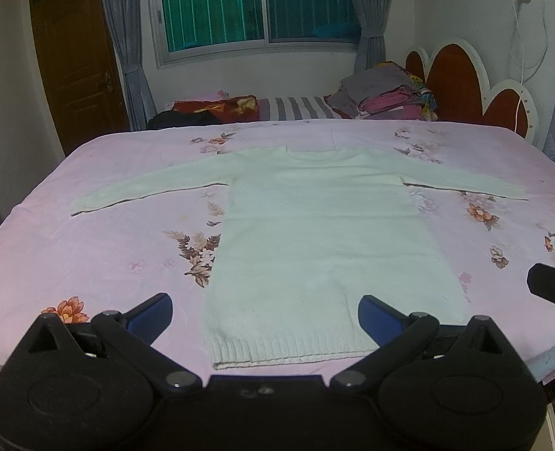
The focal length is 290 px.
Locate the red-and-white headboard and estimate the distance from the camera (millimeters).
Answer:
[474,86], 1196 millimeters

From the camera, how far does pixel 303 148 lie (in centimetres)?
72.2

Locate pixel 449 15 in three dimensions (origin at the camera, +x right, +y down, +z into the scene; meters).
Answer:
(1.182, -1.410, 1.274)

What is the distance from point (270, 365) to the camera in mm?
293

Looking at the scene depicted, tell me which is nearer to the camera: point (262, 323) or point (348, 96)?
point (262, 323)

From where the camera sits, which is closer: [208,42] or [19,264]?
[19,264]

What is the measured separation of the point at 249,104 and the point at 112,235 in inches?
52.85

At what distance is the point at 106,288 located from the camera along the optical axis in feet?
1.230

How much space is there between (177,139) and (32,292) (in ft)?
1.965

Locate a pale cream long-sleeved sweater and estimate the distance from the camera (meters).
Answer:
(323, 237), 0.455 meters

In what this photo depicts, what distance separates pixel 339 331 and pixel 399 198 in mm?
330

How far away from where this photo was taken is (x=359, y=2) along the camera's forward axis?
161.8 centimetres

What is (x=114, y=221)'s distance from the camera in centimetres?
50.5

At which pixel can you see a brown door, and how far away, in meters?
[77, 67], 1.751 meters

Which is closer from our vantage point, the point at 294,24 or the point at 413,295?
the point at 413,295

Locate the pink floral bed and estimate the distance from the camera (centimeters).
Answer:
(92, 244), 45.2 centimeters

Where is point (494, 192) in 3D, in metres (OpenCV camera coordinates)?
(0.532, -0.080, 0.552)

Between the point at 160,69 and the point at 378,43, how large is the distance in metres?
1.748

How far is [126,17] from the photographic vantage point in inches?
58.69

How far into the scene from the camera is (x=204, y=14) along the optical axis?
5.717 ft

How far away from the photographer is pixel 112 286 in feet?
1.245
